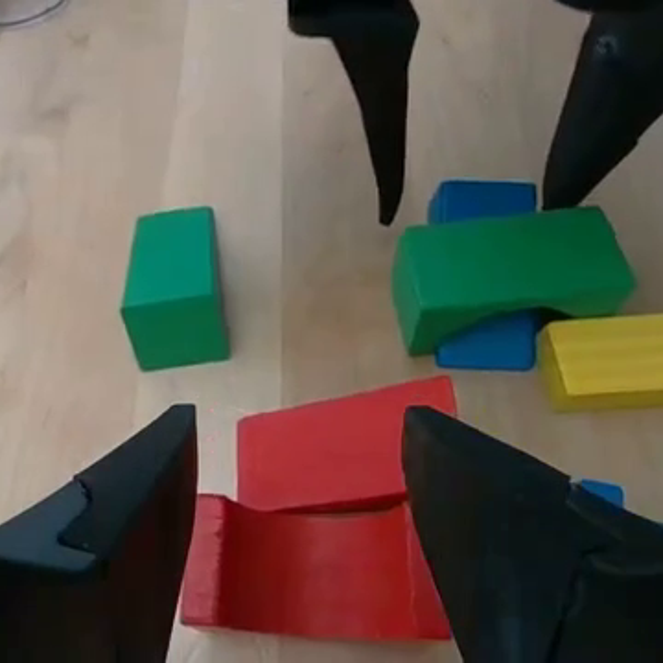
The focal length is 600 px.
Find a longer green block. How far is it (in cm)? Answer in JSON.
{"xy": [487, 267], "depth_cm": 16.9}
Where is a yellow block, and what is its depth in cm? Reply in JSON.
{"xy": [658, 360], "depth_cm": 16.6}
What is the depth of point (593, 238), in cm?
17.0
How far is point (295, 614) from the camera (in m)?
0.148
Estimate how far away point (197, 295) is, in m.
0.179
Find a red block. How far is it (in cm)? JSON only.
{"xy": [319, 448], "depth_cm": 16.6}
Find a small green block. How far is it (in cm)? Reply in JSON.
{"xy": [172, 304], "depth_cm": 18.0}
